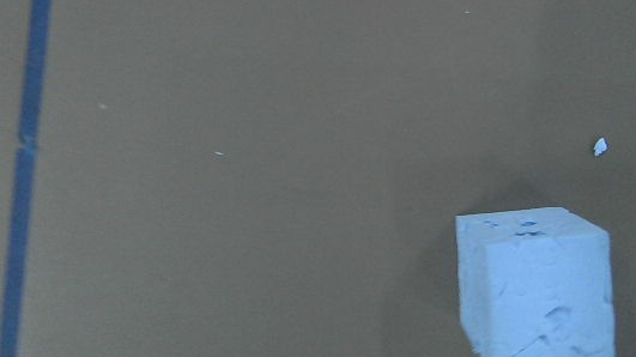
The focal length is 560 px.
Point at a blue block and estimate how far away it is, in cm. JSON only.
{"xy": [533, 267], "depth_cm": 25.4}
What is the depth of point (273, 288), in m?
0.306
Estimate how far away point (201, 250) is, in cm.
30.3
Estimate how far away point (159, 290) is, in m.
0.301
